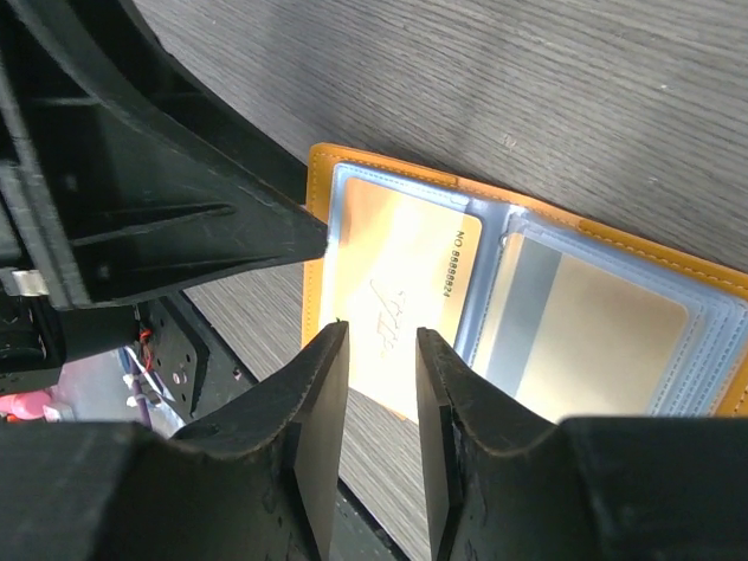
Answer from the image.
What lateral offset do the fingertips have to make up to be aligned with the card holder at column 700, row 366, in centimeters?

right: 8.2 centimeters

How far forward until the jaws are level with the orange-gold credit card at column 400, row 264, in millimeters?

38 millimeters

